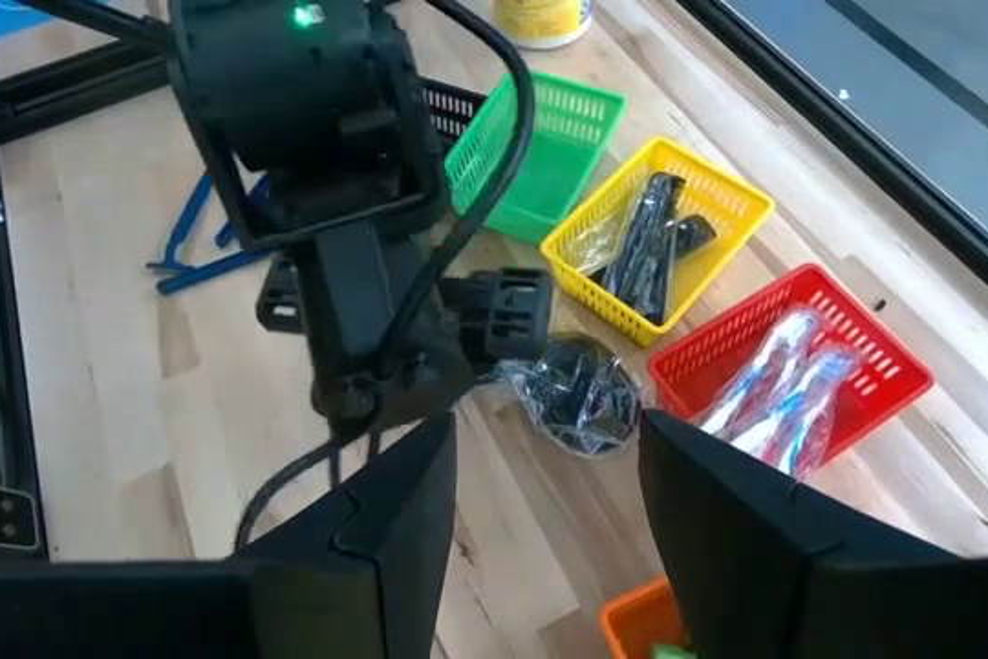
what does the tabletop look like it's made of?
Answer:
It looks like it's made of light-coloured wood.
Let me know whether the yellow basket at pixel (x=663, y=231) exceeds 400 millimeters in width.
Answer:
no
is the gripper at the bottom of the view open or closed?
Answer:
It's open
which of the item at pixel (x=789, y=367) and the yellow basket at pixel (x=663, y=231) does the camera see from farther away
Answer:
the yellow basket
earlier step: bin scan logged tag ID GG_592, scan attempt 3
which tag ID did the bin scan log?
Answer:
GG_592
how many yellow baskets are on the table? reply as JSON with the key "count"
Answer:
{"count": 1}
